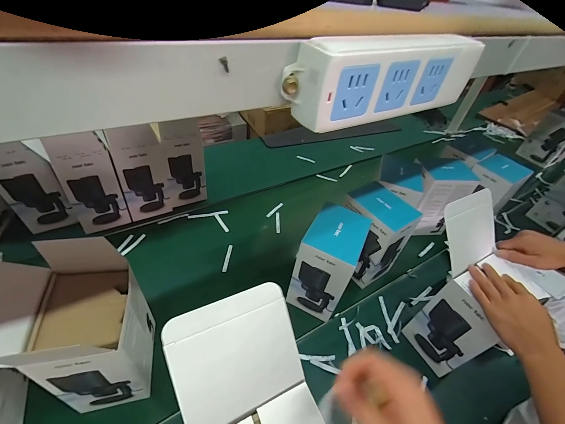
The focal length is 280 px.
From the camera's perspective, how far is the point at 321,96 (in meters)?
0.171

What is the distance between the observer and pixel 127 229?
81.9 cm

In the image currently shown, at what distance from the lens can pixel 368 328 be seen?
67.2 centimetres

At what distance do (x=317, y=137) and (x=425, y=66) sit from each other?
1283mm

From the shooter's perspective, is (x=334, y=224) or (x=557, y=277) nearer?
(x=334, y=224)

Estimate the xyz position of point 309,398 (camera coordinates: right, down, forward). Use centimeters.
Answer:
(3.4, 23.6, 35.1)

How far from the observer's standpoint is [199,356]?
31.7cm

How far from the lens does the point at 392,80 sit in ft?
0.636

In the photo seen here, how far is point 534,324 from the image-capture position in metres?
0.414

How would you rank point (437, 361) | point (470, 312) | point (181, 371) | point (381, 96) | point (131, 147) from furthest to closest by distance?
1. point (131, 147)
2. point (437, 361)
3. point (470, 312)
4. point (181, 371)
5. point (381, 96)

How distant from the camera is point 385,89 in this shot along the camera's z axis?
19.7 cm

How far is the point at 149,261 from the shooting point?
750 millimetres

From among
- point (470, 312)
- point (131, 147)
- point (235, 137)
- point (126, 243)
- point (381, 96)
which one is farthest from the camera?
point (235, 137)

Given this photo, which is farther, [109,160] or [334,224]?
[109,160]

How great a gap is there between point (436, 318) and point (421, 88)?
520 mm

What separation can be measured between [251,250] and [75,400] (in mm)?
503

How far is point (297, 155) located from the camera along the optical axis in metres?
1.204

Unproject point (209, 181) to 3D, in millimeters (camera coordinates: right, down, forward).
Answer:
(-336, -140, 1269)

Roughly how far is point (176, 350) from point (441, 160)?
1010mm

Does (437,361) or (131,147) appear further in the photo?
(131,147)

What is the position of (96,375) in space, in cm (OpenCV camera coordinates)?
(-27.3, 24.0, 40.7)

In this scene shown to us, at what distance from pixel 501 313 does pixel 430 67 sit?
43.7 cm

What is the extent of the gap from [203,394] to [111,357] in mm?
160
